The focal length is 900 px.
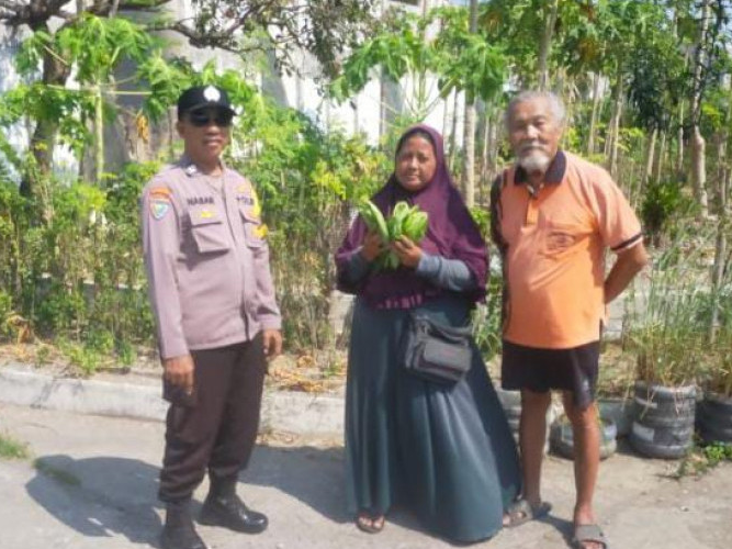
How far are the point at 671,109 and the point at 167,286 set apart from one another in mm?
8338

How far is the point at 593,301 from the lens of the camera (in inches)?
145

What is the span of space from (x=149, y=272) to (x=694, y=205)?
6.30 meters

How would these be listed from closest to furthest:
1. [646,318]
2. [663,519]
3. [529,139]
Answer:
[529,139]
[663,519]
[646,318]

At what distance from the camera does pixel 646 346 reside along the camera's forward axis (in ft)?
16.4

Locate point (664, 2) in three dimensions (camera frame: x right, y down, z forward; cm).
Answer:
(312, -284, 937)

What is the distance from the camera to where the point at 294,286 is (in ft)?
19.1

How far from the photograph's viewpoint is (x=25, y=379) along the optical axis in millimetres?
5445

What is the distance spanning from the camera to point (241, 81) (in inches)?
221

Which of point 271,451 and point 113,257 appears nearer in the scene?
point 271,451

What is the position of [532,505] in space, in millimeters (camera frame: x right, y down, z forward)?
(770, 1066, 4133)

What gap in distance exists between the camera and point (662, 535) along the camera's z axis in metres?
4.08

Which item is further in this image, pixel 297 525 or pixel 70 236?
pixel 70 236

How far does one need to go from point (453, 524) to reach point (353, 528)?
48 cm

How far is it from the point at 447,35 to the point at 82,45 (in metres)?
2.54

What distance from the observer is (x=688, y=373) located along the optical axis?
193 inches

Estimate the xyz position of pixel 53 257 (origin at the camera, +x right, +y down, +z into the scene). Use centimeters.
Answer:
(-205, -11, 589)

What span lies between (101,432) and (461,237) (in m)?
2.54

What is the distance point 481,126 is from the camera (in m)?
13.3

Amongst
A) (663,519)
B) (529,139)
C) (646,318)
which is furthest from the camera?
(646,318)

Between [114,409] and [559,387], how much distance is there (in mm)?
2789

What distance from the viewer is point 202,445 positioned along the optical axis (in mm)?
3619

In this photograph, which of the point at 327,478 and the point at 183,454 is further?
the point at 327,478
